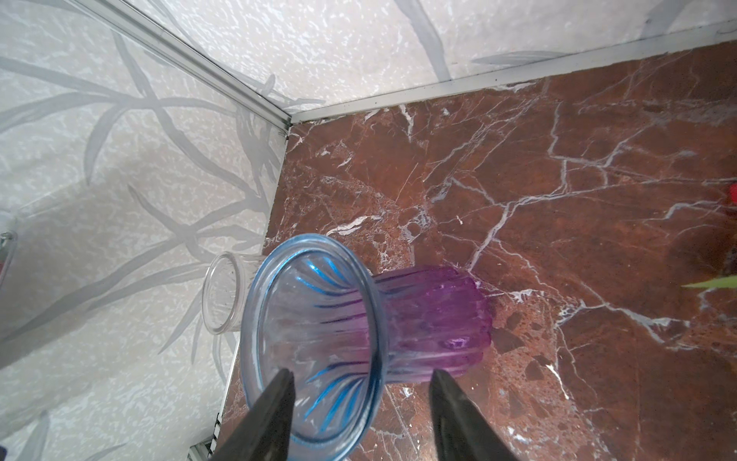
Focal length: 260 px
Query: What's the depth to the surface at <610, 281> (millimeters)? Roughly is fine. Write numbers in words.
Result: Two hundred twenty-three millimetres
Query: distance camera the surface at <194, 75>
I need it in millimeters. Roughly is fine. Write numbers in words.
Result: Four hundred eighty millimetres
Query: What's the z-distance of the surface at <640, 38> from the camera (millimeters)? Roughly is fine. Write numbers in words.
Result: Two hundred fifty-one millimetres
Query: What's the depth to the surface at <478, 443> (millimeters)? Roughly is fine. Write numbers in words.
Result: Sixty-two millimetres
